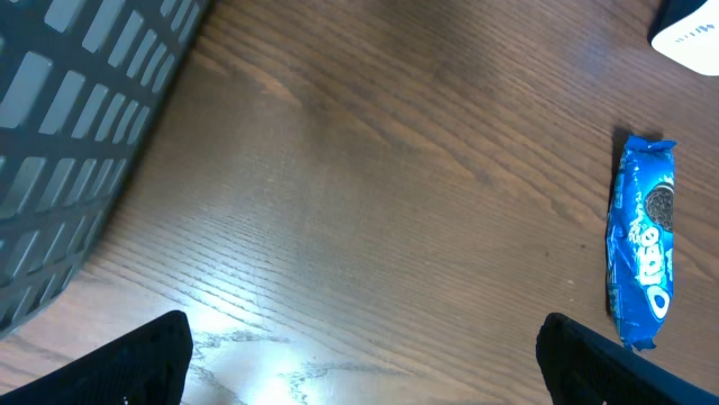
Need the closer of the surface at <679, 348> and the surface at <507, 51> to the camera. the surface at <507, 51>
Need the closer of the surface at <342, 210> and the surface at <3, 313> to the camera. the surface at <3, 313>
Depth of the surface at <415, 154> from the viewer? 31.1 cm
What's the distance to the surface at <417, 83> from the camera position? 30.7 cm
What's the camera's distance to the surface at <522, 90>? 32.6 cm
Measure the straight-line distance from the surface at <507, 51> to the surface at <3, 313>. 38.7 cm
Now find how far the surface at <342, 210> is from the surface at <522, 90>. 19.5 cm
